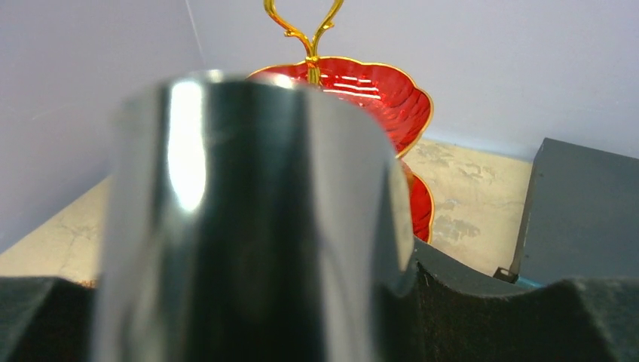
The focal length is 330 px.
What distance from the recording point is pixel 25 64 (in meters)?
0.467

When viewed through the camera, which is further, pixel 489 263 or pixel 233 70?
pixel 233 70

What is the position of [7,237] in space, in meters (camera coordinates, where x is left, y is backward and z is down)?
(0.485, -0.494, 0.079)

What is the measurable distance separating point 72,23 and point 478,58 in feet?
2.099

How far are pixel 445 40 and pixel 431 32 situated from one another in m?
0.026

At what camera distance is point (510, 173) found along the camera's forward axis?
0.526m

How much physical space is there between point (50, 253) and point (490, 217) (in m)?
0.624

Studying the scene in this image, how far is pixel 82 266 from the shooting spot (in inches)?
17.19

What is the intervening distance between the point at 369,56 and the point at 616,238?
0.447 metres

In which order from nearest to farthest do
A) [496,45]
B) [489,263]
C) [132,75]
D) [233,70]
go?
[489,263] → [496,45] → [132,75] → [233,70]

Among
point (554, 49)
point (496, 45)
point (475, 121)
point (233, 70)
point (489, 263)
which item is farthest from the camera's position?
point (233, 70)

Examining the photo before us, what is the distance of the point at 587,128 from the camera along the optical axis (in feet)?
1.640

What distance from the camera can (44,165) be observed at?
521mm

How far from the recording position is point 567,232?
384mm

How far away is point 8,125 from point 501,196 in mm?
731

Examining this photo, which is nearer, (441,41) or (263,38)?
(441,41)

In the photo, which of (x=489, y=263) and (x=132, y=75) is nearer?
(x=489, y=263)

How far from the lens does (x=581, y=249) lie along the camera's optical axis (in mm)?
366

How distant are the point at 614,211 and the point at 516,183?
4.99 inches

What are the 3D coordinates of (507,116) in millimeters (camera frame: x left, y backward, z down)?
(-306, -547, -118)

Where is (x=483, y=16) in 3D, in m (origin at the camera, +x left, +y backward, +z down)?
(-0.232, -0.477, -0.250)

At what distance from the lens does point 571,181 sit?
44.4 centimetres

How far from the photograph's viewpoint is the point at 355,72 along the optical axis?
0.898ft
